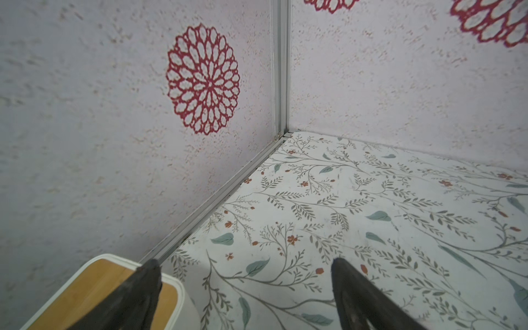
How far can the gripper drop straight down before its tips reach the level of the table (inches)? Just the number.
5.2

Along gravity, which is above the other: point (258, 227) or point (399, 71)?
point (399, 71)

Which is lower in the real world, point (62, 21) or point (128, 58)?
point (128, 58)

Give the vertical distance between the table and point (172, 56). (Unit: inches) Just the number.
8.3

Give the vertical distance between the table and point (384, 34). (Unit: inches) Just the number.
7.6

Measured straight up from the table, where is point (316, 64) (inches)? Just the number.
5.7

